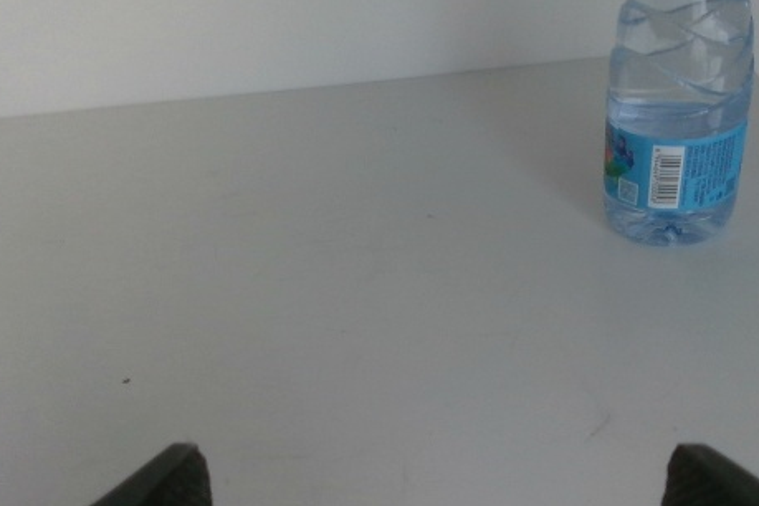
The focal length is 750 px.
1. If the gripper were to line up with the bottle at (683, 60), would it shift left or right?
Right.
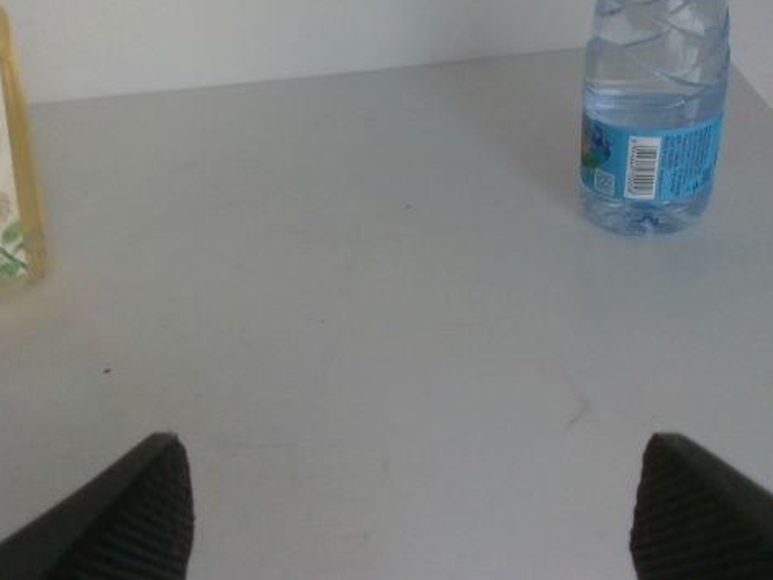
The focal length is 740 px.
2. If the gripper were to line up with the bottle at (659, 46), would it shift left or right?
Right.
